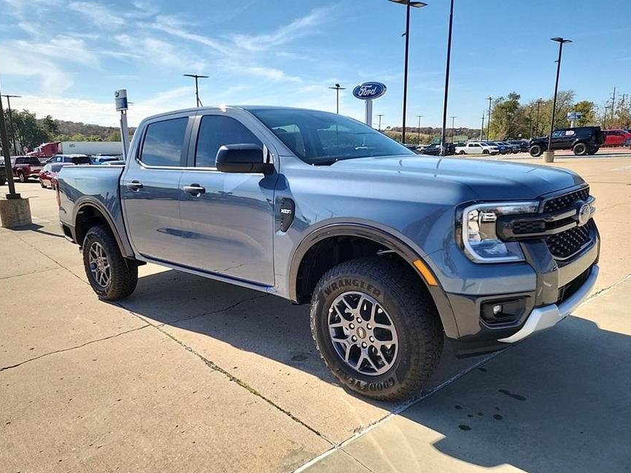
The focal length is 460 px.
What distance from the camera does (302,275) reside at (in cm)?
315

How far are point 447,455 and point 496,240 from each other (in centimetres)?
113

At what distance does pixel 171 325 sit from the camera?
417 cm

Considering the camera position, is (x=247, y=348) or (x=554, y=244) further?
(x=247, y=348)

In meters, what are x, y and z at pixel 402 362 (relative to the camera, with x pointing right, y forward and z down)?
(0.49, 2.61, 0.72)

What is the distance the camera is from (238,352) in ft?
11.8

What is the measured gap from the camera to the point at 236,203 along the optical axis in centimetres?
336

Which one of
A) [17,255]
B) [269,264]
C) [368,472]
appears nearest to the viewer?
[368,472]

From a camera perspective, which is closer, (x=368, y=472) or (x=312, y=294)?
(x=368, y=472)

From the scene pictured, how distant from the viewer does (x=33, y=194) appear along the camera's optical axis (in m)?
19.0

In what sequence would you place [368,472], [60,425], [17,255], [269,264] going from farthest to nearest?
[17,255] > [269,264] > [60,425] > [368,472]

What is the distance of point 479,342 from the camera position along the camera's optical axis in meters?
2.43

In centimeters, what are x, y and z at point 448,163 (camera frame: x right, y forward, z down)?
(91, 309, -50)

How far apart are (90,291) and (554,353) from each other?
477 centimetres

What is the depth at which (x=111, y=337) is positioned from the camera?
12.9 feet

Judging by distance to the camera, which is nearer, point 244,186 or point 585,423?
point 585,423

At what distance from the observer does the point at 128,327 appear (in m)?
4.14

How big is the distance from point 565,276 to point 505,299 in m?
0.46

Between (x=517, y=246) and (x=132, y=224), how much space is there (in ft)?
11.4

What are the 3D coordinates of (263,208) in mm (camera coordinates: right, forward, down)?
(-363, 3205, -200)

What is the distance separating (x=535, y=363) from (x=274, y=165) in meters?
2.34

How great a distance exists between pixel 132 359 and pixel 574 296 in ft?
10.1

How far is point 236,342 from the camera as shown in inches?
148
